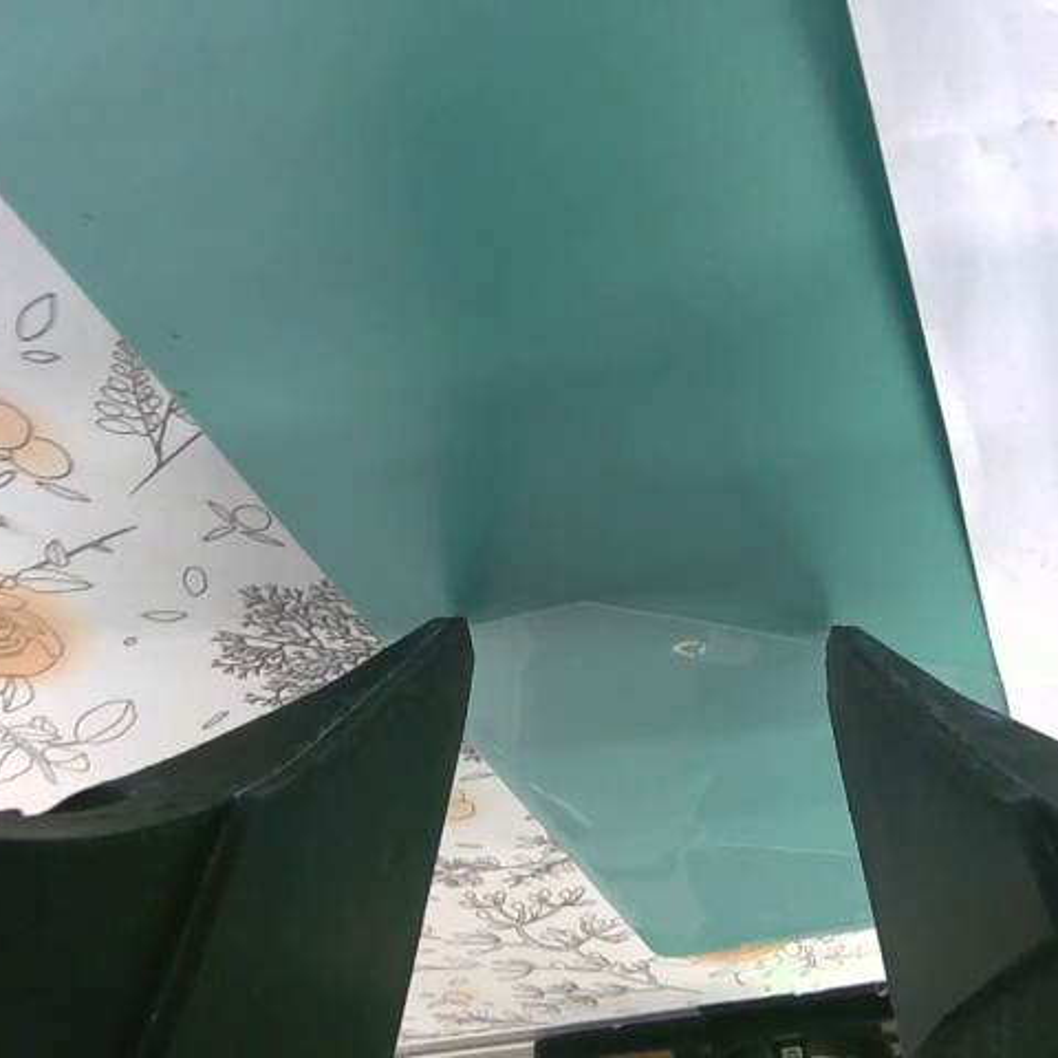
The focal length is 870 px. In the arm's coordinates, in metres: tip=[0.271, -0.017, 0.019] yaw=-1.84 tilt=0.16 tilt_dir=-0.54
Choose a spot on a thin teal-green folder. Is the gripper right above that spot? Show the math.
Thin teal-green folder: pixel (525, 287)
Where the gripper would land: (643, 613)
Error right in the picture: about -0.015 m
Error up in the picture: about 0.062 m
Picture right, in the arm's axes = (cos(yaw), sin(yaw)) = (cos(-1.84), sin(-1.84)) = (-0.266, -0.964)
Picture up, in the arm's axes = (-sin(yaw), cos(yaw)) = (0.964, -0.266)
Move = error right * picture right + error up * picture up = -0.015 * (-0.266, -0.964) + 0.062 * (0.964, -0.266) = (0.064, -0.002) m
Target = tip + move = (0.271, -0.017) + (0.064, -0.002) = (0.335, -0.019) m
Distance to move = sqrt(0.064^2 + (-0.002)^2) = 0.064 m
Lined up (within 0.02 m)? 0.064 >= 0.02, so no
